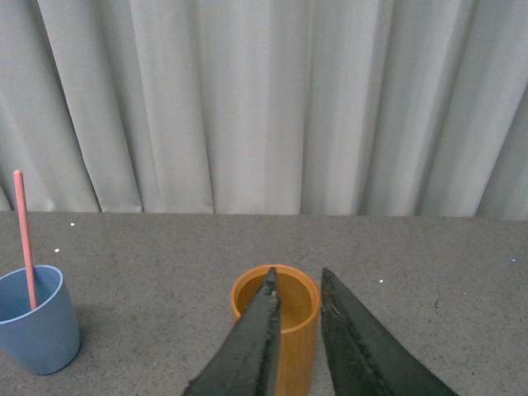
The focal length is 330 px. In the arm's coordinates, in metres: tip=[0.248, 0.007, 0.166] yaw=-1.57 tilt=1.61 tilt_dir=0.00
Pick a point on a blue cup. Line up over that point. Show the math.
Blue cup: at (39, 337)
Spot straight below the gripper: below the image
Gap right in the image ≈ -0.240 m
Gap up in the image ≈ 0.146 m
Image right, in the arm's axes = (cos(yaw), sin(yaw)) = (cos(-1.57), sin(-1.57)) = (0.001, -1.000)
Image up, in the arm's axes = (-sin(yaw), cos(yaw)) = (1.000, 0.001)
Move = gap right * image right + gap up * image up = -0.240 * (0.001, -1.000) + 0.146 * (1.000, 0.001) = (0.146, 0.240) m
Goal = tip + move = (0.248, 0.007) + (0.146, 0.240) = (0.394, 0.247) m
Distance to move = sqrt(0.146^2 + 0.240^2) = 0.281 m
Lined up before moving (within 0.02 m)? 0.281 >= 0.02, so no
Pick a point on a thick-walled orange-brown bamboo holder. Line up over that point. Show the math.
Thick-walled orange-brown bamboo holder: at (294, 355)
Spot straight below the gripper: below the image
Gap right in the image ≈ 0.012 m
Gap up in the image ≈ 0.112 m
Image right, in the arm's axes = (cos(yaw), sin(yaw)) = (cos(-1.57), sin(-1.57)) = (0.001, -1.000)
Image up, in the arm's axes = (-sin(yaw), cos(yaw)) = (1.000, 0.001)
Move = gap right * image right + gap up * image up = 0.012 * (0.001, -1.000) + 0.112 * (1.000, 0.001) = (0.112, -0.012) m
Goal = tip + move = (0.248, 0.007) + (0.112, -0.012) = (0.360, -0.005) m
Distance to move = sqrt(0.112^2 + (-0.012)^2) = 0.113 m
Lined up before moving (within 0.02 m)? 0.113 >= 0.02, so no
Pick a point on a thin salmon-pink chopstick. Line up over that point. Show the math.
Thin salmon-pink chopstick: at (19, 177)
Spot straight below the gripper: below the image
Gap right in the image ≈ -0.254 m
Gap up in the image ≈ 0.218 m
Image right, in the arm's axes = (cos(yaw), sin(yaw)) = (cos(-1.57), sin(-1.57)) = (0.001, -1.000)
Image up, in the arm's axes = (-sin(yaw), cos(yaw)) = (1.000, 0.001)
Move = gap right * image right + gap up * image up = -0.254 * (0.001, -1.000) + 0.218 * (1.000, 0.001) = (0.218, 0.254) m
Goal = tip + move = (0.248, 0.007) + (0.218, 0.254) = (0.466, 0.261) m
Distance to move = sqrt(0.218^2 + 0.254^2) = 0.335 m
Lined up before moving (within 0.02 m)? 0.335 >= 0.02, so no
